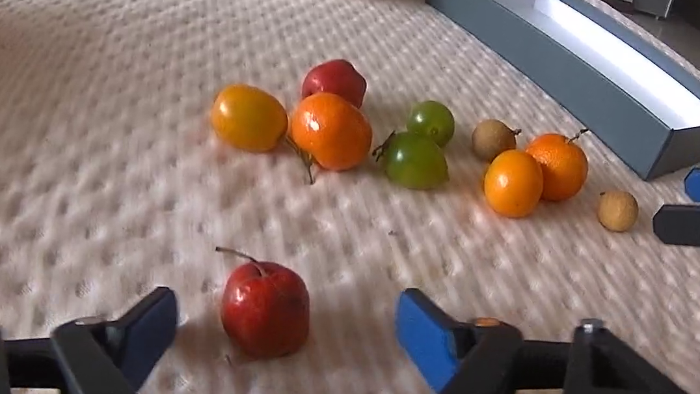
Towing the orange seen at (x=329, y=130) and the red apple away from the lens together, is the red apple the trailing one?
=> yes
If the picture were flipped upside down, would the red apple be above the orange seen at (x=329, y=130)?
=> yes
